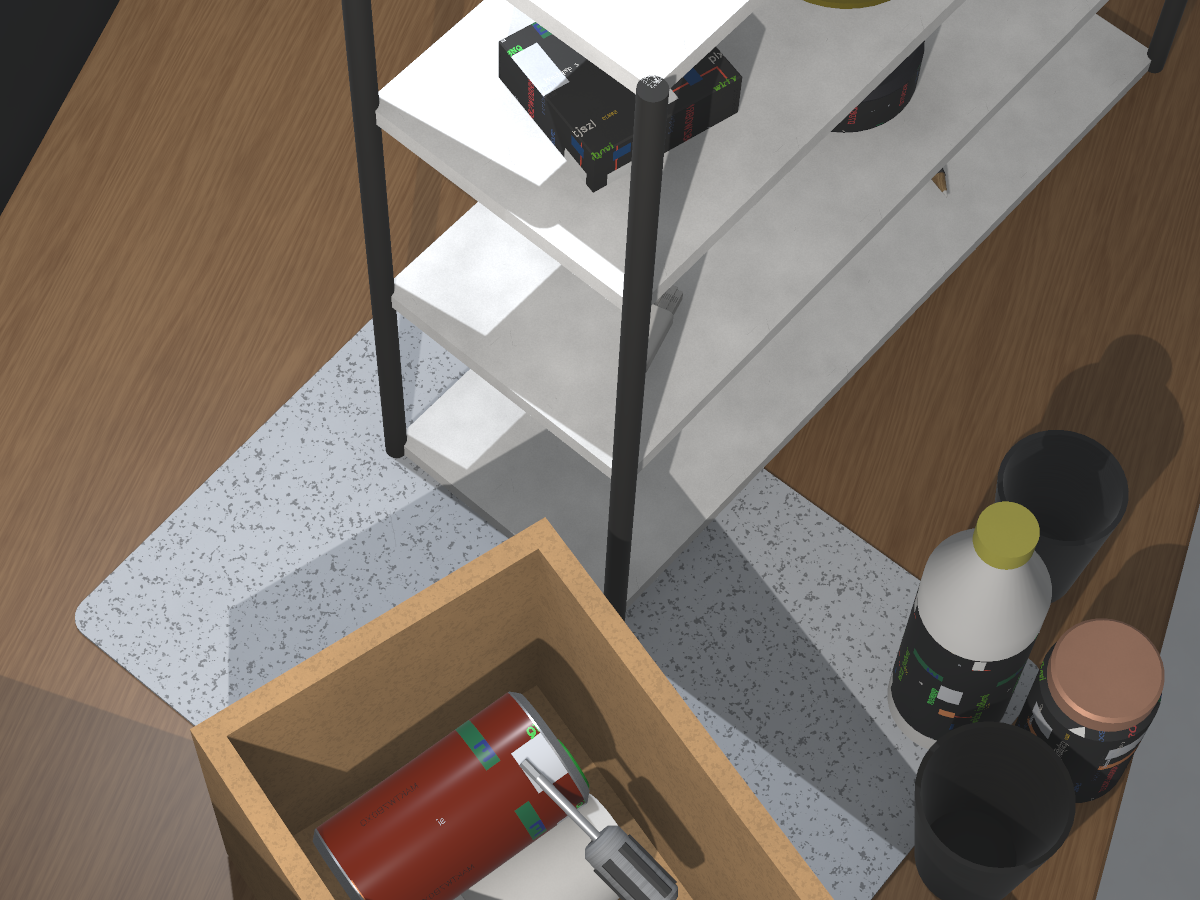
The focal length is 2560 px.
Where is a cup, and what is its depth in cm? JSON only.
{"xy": [989, 810], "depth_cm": 135.9}
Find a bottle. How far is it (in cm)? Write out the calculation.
Pixel: (971, 626)
Edges: (912, 606), (1032, 646)
Size in the image = √((1032 − 912)² + (646 − 606)²) = 126 px
True size ≈ 6.3 cm
Depth = focal length × true size / size in the image = 2560 × 6.3 / 126 = 128.0 cm
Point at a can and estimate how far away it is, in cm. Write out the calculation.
Pixel: (453, 809)
Edges: (345, 891), (557, 741)
Size in the image = √((557 − 345)² + (891 − 741)²) = 260 px
True size ≈ 12.1 cm
Depth = focal length × true size / size in the image = 2560 × 12.1 / 260 = 119.1 cm
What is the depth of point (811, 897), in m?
1.166
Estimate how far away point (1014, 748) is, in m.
1.306
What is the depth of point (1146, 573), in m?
1.441
